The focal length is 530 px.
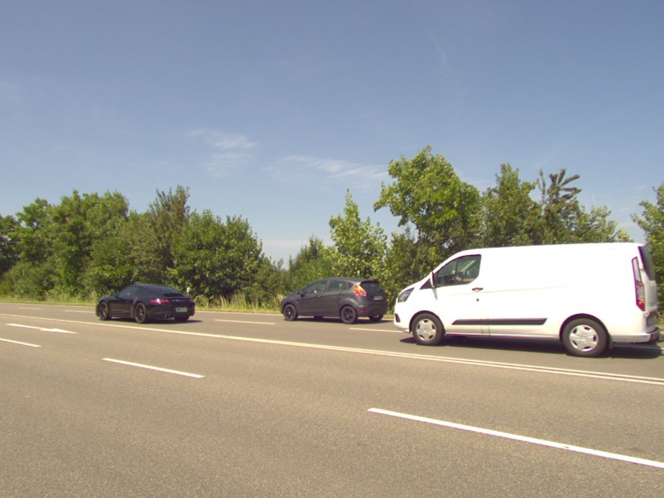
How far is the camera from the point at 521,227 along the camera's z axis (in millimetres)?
21139

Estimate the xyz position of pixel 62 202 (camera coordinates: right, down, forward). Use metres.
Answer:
(-22.44, -3.77, 43.00)

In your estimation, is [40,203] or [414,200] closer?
[414,200]

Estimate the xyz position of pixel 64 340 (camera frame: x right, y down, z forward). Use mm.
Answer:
(-6750, 2224, 12949)

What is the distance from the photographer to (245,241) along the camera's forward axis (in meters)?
33.0

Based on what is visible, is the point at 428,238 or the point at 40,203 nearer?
the point at 428,238

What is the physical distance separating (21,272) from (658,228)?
51687 mm

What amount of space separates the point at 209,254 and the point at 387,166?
41.7 feet

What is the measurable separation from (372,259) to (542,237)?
25.1ft

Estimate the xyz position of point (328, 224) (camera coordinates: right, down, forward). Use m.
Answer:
(-0.20, -1.17, 26.23)

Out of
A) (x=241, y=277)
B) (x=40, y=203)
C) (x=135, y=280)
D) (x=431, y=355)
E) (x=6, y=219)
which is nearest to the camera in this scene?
(x=431, y=355)

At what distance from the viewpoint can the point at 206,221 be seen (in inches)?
1304

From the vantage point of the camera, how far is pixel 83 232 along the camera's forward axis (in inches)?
1627

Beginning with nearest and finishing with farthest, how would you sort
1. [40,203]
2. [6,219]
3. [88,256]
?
[88,256] → [40,203] → [6,219]

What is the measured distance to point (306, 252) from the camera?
96.4 feet

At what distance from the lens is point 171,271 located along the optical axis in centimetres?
3484

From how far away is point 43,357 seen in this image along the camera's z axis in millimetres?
10152

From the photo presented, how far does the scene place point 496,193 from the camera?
21.9 metres

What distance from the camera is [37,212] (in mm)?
49826

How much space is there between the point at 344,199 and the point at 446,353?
16.9 meters

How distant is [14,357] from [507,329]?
9.58 metres

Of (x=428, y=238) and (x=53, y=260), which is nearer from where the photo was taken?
(x=428, y=238)

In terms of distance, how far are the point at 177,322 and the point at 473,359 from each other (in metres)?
9.58
